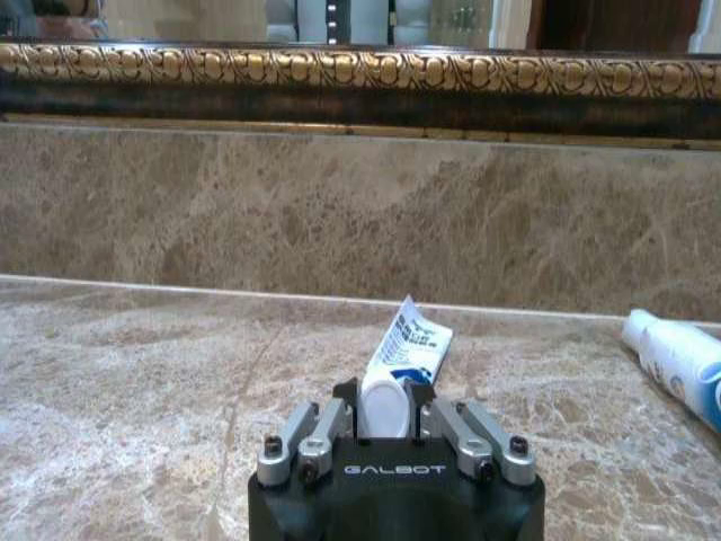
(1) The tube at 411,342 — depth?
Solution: Around 297 millimeters.
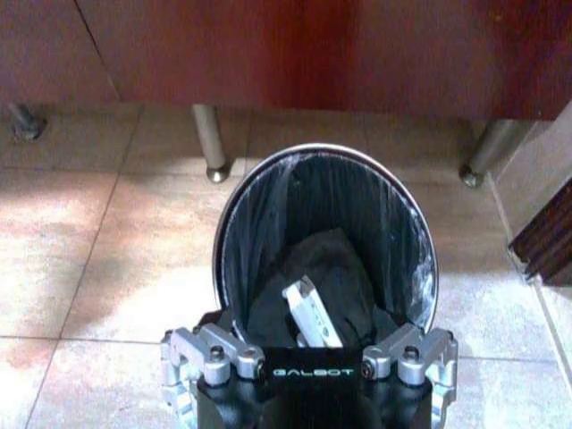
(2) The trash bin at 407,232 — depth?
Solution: Around 338 millimeters.
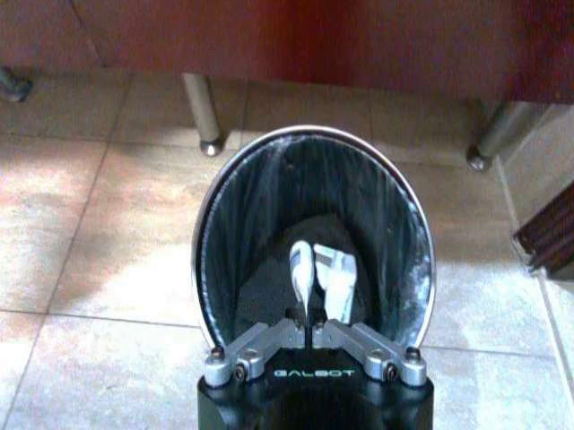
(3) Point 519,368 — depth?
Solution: Around 499 millimeters.
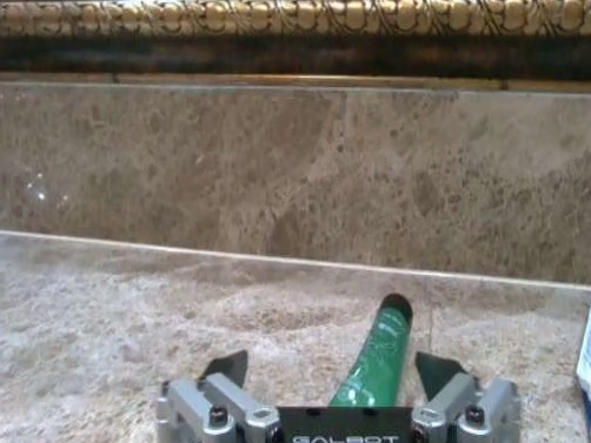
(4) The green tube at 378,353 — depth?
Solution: Around 221 millimeters.
